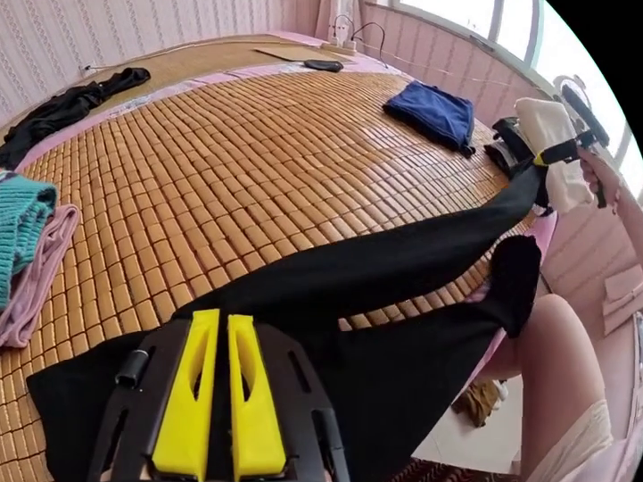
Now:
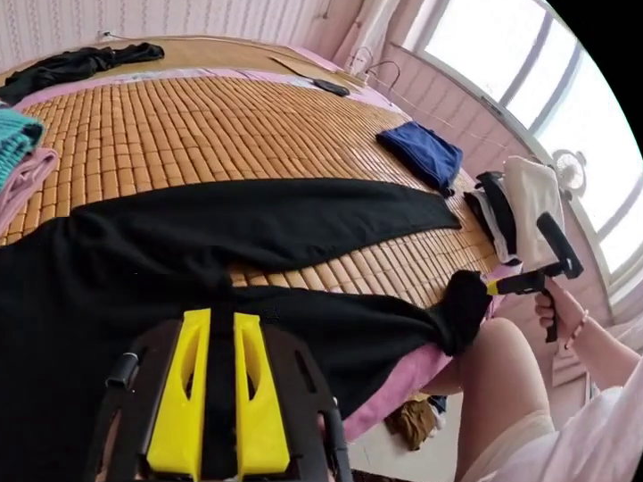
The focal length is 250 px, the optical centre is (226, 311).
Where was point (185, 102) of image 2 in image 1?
[185, 121]
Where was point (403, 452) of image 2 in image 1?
[469, 430]
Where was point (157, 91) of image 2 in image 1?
[154, 116]
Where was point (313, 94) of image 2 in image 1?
[307, 77]
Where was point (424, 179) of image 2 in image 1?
[443, 143]
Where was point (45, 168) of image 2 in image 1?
[70, 224]
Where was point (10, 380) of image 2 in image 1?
[85, 433]
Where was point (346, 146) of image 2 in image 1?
[356, 127]
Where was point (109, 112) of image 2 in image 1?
[114, 151]
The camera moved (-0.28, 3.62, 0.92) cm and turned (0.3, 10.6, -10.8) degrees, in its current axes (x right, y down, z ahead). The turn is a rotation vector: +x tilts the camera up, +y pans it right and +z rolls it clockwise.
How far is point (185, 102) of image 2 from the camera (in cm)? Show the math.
In image 1: (185, 121)
Lens distortion: too large to triangulate
Depth: about 55.5 cm
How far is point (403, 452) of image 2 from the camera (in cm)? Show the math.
In image 1: (469, 430)
Lens distortion: too large to triangulate
Depth: about 86.3 cm
